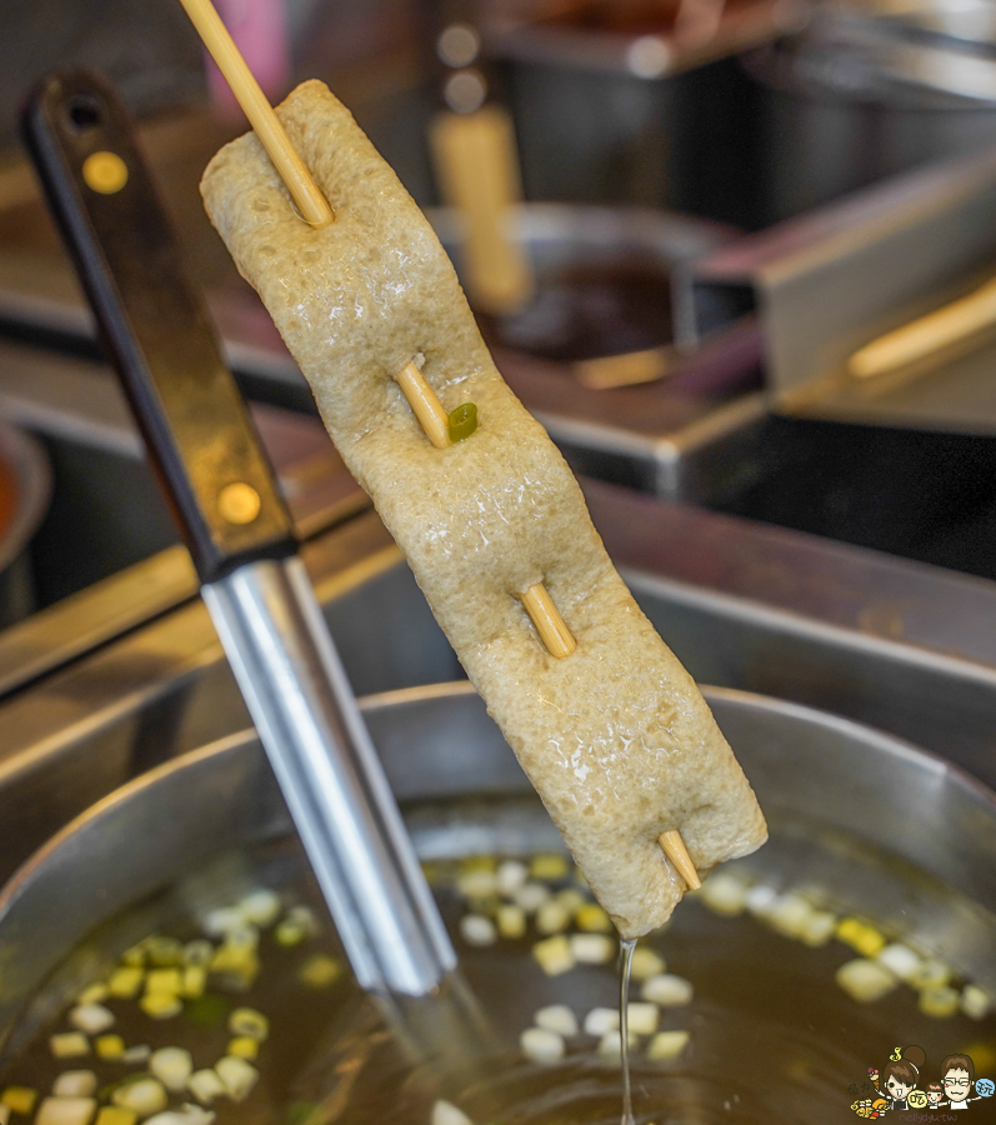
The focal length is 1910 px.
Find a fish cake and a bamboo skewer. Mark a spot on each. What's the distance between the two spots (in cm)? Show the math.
Fish cake: at (483, 519), depth: about 33.7 cm
Bamboo skewer: at (411, 375), depth: about 34.2 cm
Gap in the image plane: about 2.9 cm
Depth gap = 34.2 - 33.7 = 0.5 cm
Distance = sqrt(gap in the image plane^2 + depth gap^2) = sqrt(2.9^2 + 0.5^2) = 2.9 cm
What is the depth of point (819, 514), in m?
0.503
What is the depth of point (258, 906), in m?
0.430
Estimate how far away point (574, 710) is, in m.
0.344
